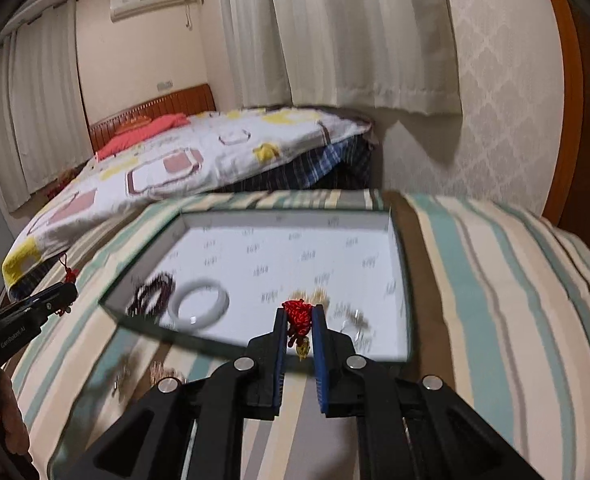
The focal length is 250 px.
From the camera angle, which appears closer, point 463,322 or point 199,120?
point 463,322

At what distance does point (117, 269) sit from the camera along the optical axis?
1.080 feet

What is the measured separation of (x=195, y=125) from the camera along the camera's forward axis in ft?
5.040

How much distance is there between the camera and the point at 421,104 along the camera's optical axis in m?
0.600

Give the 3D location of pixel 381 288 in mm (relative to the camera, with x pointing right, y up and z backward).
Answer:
(90, -50, -244)

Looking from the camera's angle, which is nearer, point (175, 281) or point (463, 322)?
point (463, 322)

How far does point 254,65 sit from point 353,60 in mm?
702

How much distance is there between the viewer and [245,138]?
824mm

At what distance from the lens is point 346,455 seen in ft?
0.393

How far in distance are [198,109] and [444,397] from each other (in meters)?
2.914

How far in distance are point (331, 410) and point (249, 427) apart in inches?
5.27

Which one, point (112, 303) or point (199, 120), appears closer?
point (112, 303)

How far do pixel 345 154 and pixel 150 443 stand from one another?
2.985ft

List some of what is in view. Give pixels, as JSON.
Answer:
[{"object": "dark bead bracelet", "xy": [152, 297]}, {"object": "white bangle", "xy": [199, 303]}]

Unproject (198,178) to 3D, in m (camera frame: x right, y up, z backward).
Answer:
(-0.286, 0.183, -0.681)

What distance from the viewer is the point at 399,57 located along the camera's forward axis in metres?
0.579

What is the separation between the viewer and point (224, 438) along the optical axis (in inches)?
1.61

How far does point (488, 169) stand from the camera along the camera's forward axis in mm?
582
